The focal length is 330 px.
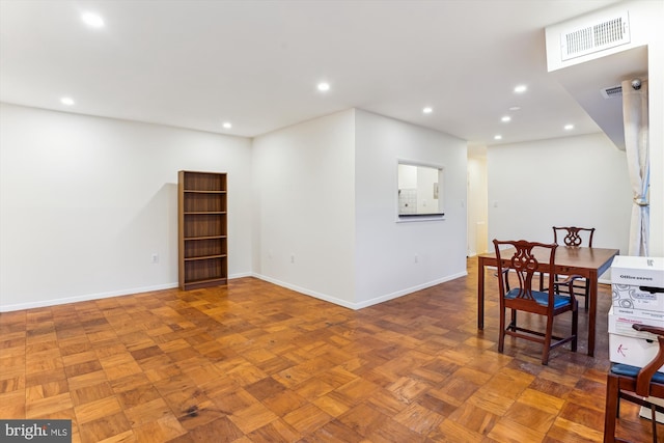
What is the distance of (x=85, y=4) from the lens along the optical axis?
203 cm

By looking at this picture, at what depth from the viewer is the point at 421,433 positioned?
182 cm

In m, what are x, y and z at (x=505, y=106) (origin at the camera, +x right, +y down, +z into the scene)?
(2.13, -1.41, 4.05)

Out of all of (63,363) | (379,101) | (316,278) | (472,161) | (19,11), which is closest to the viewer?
(19,11)

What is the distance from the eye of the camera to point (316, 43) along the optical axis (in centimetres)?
249

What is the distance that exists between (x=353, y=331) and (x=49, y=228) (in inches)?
158

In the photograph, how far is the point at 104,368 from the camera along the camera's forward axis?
257cm

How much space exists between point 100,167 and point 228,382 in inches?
148

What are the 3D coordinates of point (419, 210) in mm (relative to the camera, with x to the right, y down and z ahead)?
(1774, -231, 6707)

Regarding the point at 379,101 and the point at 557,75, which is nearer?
the point at 557,75

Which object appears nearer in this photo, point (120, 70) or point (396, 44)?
point (396, 44)

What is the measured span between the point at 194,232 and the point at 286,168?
1.78 metres

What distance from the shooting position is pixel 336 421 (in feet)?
6.31

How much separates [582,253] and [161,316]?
4.66 meters

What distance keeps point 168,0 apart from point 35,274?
3964mm

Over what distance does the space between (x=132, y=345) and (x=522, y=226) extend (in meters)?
6.56

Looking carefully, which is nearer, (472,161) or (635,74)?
(635,74)

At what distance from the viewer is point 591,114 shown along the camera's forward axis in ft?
11.4

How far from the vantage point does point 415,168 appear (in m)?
6.76

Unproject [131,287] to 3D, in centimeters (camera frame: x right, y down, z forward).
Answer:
(-291, 96, 480)

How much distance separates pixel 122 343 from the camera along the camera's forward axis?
305cm

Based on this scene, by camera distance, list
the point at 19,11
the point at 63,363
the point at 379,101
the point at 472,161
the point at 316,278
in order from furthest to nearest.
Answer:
the point at 472,161 → the point at 316,278 → the point at 379,101 → the point at 63,363 → the point at 19,11

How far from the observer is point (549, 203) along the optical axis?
6.09m
